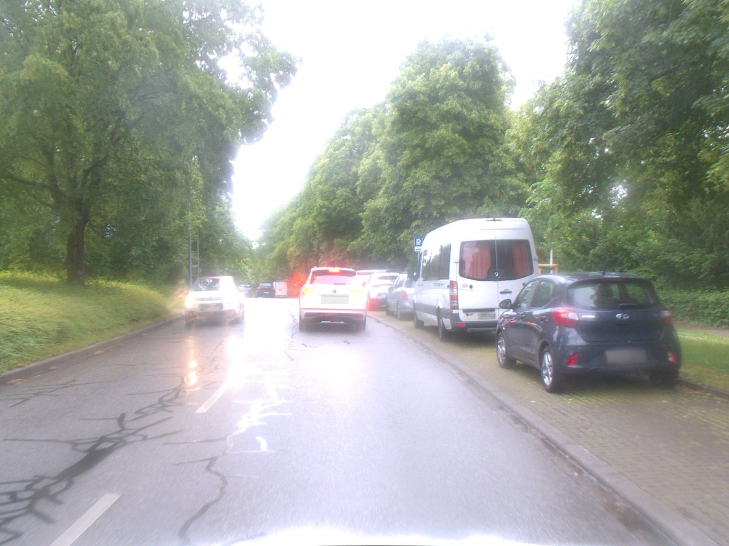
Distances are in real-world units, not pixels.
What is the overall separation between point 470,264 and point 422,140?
24.3m

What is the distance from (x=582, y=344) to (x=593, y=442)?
2627mm

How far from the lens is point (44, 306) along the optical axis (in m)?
15.8

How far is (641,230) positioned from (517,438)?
112 ft

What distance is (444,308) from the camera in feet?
53.7

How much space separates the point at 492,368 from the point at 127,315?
39.1 ft

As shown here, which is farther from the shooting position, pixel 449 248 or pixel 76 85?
pixel 76 85

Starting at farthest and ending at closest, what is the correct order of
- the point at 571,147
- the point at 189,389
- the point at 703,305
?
the point at 703,305 → the point at 571,147 → the point at 189,389

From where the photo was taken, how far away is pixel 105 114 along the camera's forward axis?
63.1 ft

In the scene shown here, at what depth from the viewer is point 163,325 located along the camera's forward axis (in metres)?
23.4

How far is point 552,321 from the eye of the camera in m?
9.57

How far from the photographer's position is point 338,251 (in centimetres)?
6319

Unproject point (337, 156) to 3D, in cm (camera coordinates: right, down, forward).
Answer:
(-233, -966, 6389)

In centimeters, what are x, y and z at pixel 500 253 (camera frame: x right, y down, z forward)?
(341, -46, 1843)

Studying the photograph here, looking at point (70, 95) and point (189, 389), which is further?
point (70, 95)

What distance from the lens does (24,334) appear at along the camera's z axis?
13.1 metres

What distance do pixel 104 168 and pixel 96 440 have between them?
1788cm

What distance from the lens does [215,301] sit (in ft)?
76.9

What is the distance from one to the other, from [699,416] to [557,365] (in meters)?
1.89

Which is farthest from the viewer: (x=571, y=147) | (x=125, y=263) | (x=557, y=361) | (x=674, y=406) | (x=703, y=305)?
(x=125, y=263)

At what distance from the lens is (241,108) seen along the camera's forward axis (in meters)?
20.5

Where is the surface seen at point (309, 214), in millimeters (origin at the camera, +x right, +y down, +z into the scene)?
(-5331, -5382, 71006)

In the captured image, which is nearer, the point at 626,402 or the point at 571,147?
the point at 626,402
